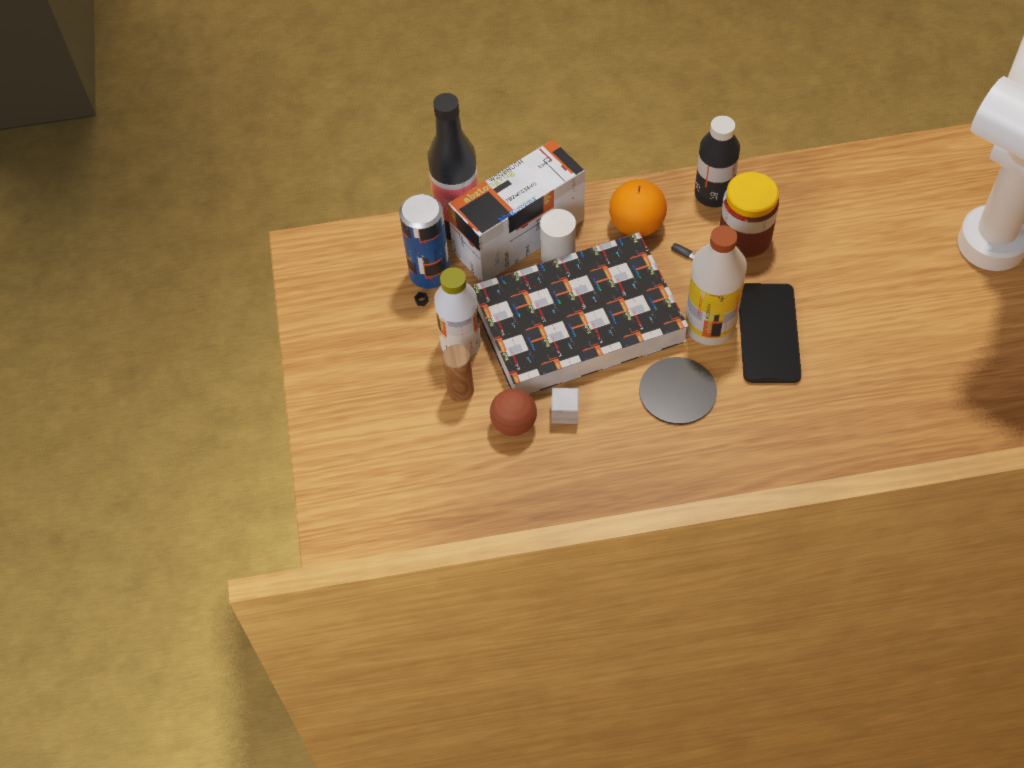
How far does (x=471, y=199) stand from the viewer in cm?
173.9

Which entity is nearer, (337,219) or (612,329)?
(612,329)

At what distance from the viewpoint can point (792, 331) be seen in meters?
1.73

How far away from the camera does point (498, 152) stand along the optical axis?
9.553ft

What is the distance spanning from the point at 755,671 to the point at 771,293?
50.1cm

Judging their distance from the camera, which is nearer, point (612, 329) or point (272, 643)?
point (272, 643)

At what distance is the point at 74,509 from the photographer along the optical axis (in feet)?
8.23

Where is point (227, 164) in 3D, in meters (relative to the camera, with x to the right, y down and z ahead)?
(-0.596, -0.460, 2.920)

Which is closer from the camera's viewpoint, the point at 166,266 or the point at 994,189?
the point at 994,189

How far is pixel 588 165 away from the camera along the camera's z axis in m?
2.88

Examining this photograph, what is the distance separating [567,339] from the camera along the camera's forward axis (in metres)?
1.70

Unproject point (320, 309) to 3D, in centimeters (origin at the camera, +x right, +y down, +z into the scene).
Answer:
(-24.5, -9.5, 178.3)

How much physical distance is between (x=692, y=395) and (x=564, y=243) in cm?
25.2

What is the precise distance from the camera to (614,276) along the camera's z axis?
68.91 inches

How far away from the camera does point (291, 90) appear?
3024mm

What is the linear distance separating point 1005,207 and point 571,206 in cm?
53.4

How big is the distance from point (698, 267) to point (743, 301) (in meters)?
0.15
